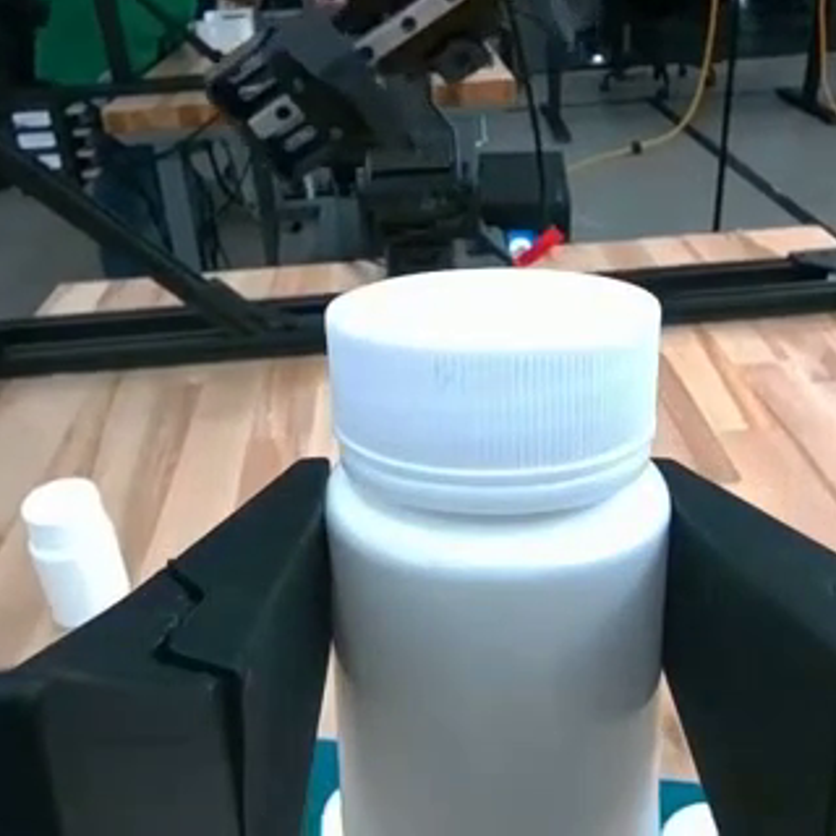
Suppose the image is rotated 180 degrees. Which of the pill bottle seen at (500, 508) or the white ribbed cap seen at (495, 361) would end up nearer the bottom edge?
the white ribbed cap
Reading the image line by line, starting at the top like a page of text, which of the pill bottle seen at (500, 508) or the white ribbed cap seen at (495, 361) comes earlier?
the white ribbed cap
